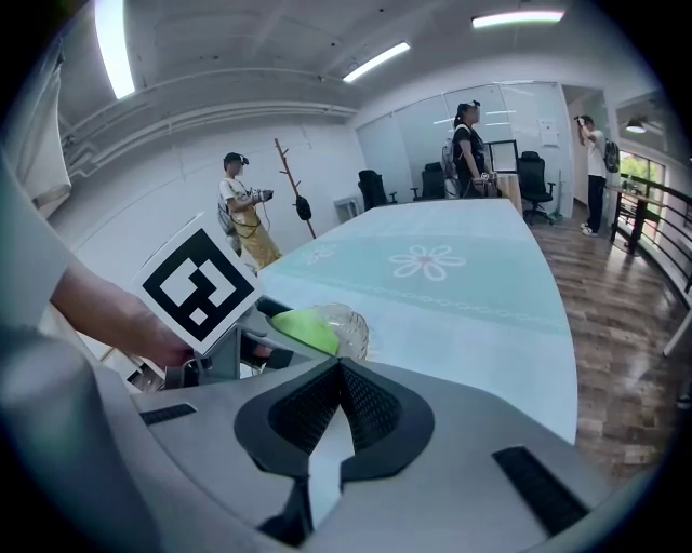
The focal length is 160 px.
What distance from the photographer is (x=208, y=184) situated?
186.9cm

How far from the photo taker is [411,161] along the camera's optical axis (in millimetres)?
2948

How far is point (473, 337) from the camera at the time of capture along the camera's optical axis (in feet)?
0.49

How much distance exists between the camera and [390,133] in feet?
9.26

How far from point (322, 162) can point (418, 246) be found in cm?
359.7

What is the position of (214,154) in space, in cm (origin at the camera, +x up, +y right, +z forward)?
(191.9, -204.7, 180.3)

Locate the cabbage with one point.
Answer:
[303, 328]

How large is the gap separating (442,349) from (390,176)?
4188 mm

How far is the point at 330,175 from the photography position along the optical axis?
3.20m

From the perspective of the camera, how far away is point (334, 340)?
0.18m

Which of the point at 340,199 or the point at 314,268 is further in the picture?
the point at 340,199

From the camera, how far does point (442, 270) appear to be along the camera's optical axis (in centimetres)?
27.3

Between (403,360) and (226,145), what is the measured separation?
3.44 metres

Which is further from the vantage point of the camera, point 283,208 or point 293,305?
point 283,208

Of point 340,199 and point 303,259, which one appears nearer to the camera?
point 303,259

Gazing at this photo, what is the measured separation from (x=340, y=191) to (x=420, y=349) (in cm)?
383.2

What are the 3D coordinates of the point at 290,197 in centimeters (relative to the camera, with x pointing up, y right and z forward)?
(148.1, -101.0, 278.6)

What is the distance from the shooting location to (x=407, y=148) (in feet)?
9.31
